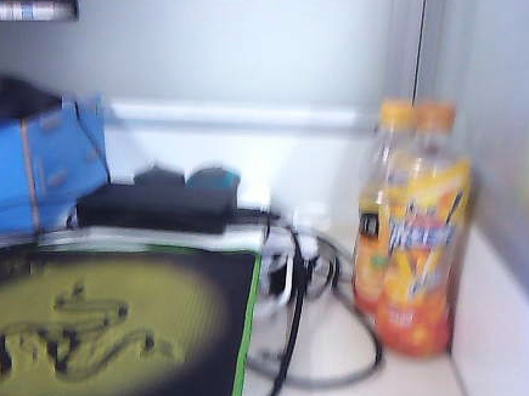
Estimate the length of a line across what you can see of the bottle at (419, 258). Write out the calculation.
Real size ≈ 21.8 cm
Endpoints: (407, 354), (439, 103)
Apparent size = √((439 − 407)² + (354 − 103)²) = 253 px
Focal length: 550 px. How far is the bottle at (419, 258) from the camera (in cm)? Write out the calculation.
Depth = focal length × real size ÷ apparent size = 550 × 21.8 ÷ 253 = 47.4 cm
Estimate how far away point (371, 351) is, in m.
0.50
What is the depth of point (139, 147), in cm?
74.9
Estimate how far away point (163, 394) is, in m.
0.34
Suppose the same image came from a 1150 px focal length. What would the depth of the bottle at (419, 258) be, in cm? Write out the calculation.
Depth = focal length × real size ÷ apparent size = 1150 × 21.8 ÷ 253 = 99.1 cm
